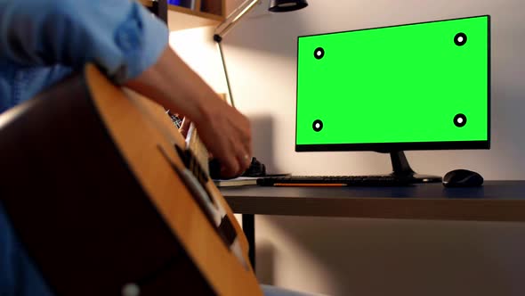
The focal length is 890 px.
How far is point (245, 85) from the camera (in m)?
2.957
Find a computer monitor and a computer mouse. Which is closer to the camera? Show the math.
Computer monitor: at (395, 90), depth ≈ 243.2 cm
Computer mouse: at (462, 178), depth ≈ 216.0 cm
Depths: 216.0 < 243.2
Closer: computer mouse
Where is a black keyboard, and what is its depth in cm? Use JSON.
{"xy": [334, 182], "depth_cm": 223.1}
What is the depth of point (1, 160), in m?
1.340
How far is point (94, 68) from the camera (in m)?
1.379
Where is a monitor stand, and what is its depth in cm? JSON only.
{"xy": [407, 170], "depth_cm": 244.3}
